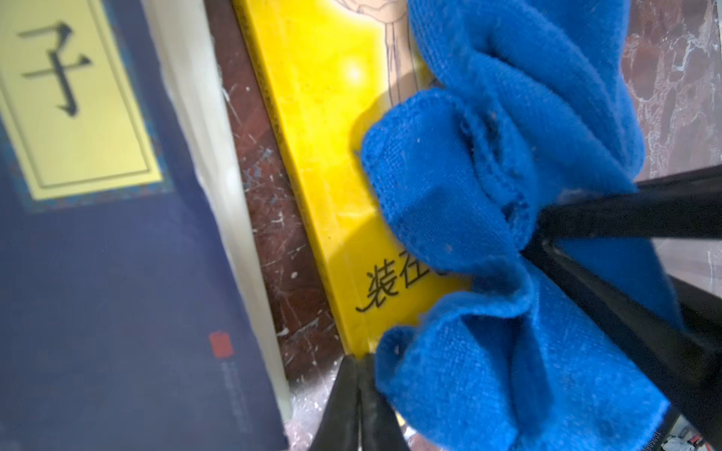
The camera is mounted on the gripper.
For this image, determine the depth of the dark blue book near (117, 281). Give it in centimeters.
6.5 cm
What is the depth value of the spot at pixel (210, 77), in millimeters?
72 mm
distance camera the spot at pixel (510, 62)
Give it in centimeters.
9.5 cm
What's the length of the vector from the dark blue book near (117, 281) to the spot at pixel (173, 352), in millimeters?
25 mm
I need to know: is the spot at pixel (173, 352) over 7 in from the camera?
No
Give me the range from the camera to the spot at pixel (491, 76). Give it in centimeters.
9.0 cm
